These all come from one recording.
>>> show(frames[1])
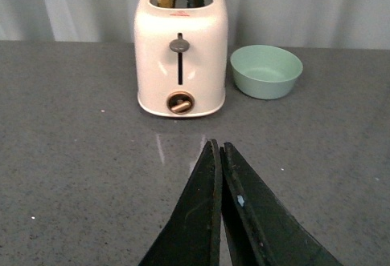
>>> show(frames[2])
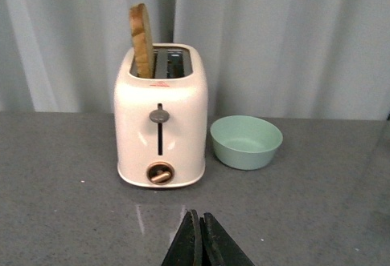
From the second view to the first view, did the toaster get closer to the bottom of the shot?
No.
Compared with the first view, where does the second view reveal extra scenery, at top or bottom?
Top.
